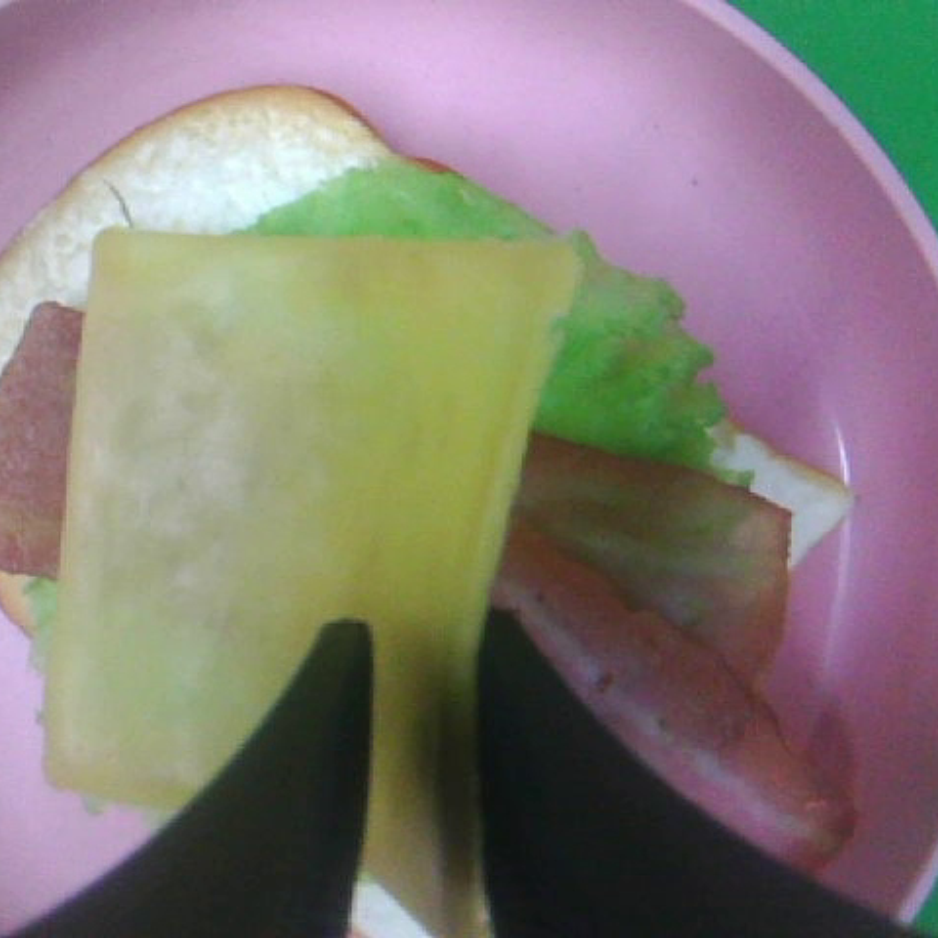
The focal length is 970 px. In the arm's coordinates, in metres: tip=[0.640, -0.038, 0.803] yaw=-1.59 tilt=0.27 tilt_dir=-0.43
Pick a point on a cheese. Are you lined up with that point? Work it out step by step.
Cheese: pixel (284, 509)
Where the gripper would land: (401, 687)
Offset right in the image ≈ -0.014 m
Offset up in the image ≈ 0.021 m
Image right, in the arm's axes = (cos(yaw), sin(yaw)) = (cos(-1.59), sin(-1.59)) = (-0.019, -1.000)
Image up, in the arm's axes = (-sin(yaw), cos(yaw)) = (1.000, -0.019)
Move = offset right × image right + offset up × image up = -0.014 × (-0.019, -1.000) + 0.021 × (1.000, -0.019) = (0.021, 0.014) m
Target = tip + move = (0.640, -0.038) + (0.021, 0.014) = (0.661, -0.024) m
Distance to move = √(0.021² + 0.014²) = 0.025 m
Lined up (within 0.02 m)? 0.025 ≥ 0.02, so no
